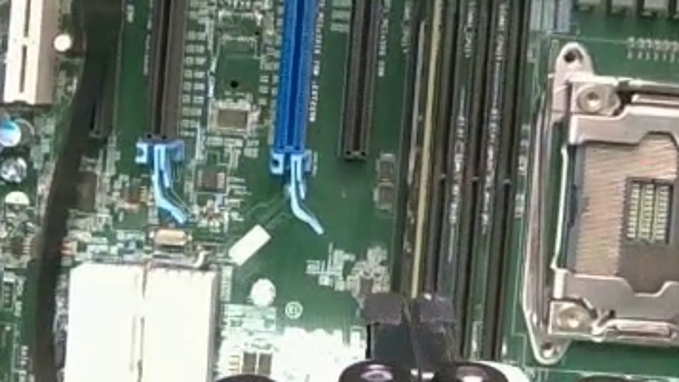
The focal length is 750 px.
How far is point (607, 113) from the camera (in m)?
0.239
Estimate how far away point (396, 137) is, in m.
0.240
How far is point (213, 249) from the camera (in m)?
0.240
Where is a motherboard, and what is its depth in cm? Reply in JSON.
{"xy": [447, 29], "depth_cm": 23.8}
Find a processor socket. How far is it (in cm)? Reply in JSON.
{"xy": [645, 170], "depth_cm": 23.9}
